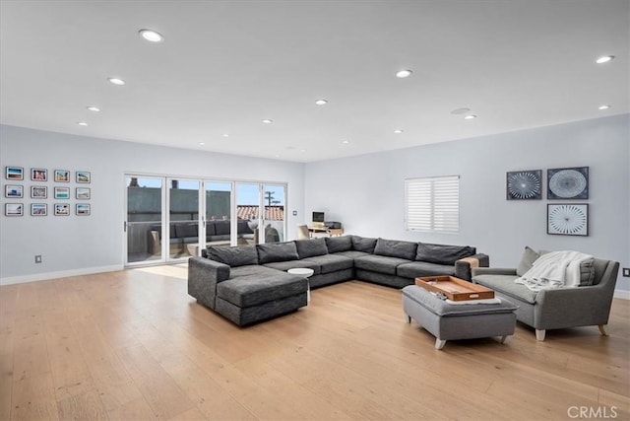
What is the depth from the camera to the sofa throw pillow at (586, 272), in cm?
315.0
